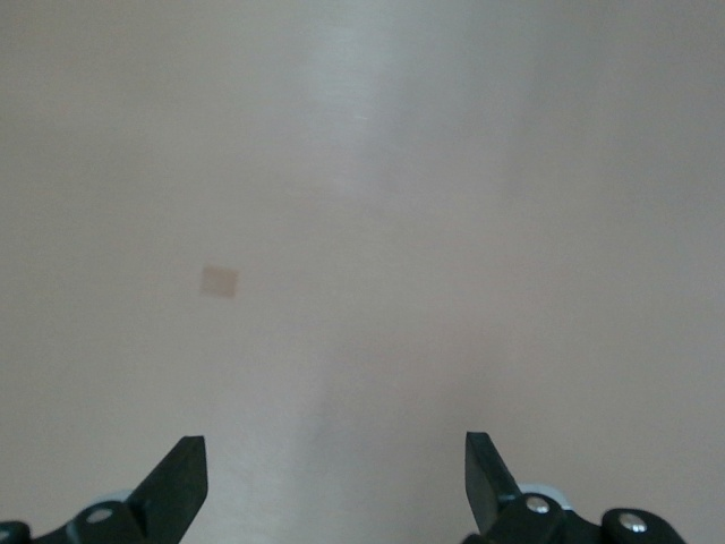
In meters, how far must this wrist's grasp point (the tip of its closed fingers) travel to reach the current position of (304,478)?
0.24

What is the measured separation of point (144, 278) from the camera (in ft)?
1.19

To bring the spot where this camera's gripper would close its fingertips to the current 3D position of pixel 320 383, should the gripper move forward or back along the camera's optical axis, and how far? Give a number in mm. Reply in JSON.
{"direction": "forward", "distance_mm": 202}

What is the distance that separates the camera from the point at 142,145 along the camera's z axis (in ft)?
1.17

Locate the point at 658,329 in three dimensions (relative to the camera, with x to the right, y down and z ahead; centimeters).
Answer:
(24.3, 4.3, 36.1)

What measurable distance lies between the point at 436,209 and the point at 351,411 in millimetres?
182

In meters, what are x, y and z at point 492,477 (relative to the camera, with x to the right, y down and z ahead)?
(0.034, 0.054, 0.118)

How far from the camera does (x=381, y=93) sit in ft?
1.15

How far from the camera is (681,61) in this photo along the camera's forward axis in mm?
346

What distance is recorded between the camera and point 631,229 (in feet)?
1.17

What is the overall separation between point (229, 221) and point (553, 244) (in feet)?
0.87

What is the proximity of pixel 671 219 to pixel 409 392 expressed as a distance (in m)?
0.26

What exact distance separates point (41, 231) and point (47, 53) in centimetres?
14.3

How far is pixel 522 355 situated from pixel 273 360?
207mm

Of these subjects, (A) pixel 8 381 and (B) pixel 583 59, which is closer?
(B) pixel 583 59

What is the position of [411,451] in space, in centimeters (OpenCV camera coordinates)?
(3.9, 14.7, 37.0)

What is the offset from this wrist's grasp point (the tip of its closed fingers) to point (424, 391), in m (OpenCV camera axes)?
(0.059, 0.033, 0.202)

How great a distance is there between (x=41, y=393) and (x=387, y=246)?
31.9 cm

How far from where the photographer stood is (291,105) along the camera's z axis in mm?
352

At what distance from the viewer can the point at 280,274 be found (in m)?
0.36

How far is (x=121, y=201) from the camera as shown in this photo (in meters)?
0.36

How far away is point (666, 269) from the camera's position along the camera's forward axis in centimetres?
35.7

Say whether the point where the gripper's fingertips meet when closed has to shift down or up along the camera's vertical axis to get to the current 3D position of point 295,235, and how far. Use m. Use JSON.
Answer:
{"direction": "up", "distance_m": 0.096}
